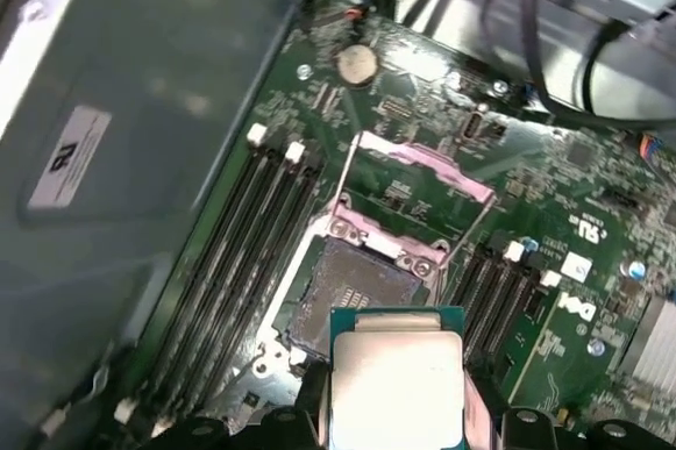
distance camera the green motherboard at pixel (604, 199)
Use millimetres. 236
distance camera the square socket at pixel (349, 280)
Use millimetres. 233
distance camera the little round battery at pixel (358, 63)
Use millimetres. 233
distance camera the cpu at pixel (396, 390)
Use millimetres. 149
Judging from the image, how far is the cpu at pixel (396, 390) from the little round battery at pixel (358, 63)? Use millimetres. 155
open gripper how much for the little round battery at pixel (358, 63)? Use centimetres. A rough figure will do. 2
